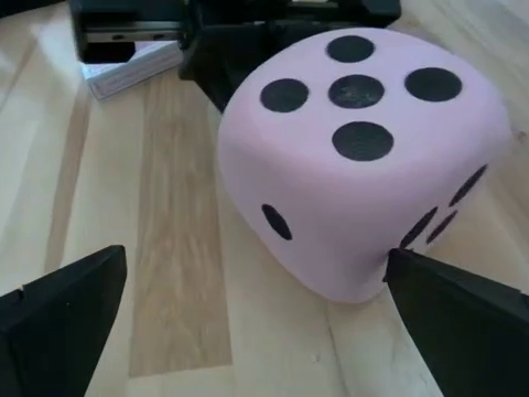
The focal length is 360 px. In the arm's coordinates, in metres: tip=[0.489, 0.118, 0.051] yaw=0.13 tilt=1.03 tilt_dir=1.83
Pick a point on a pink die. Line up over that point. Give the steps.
Pink die: pixel (365, 131)
Where the gripper would land: (278, 325)
Offset right in the picture ~ 0.033 m
Offset up in the picture ~ 0.024 m
Picture right, in the arm's axes = (cos(yaw), sin(yaw)) = (cos(0.13), sin(0.13)) = (0.992, 0.130)
Picture up, in the arm's axes = (-sin(yaw), cos(yaw)) = (-0.130, 0.992)
Move = offset right * picture right + offset up * picture up = 0.033 * (0.992, 0.130) + 0.024 * (-0.130, 0.992) = (0.030, 0.028) m
Target = tip + move = (0.489, 0.118) + (0.030, 0.028) = (0.519, 0.146) m
Distance to move = sqrt(0.030**2 + 0.028**2) = 0.041 m
Lined up to begin with (within 0.02 m)? 0.041 >= 0.02, so no
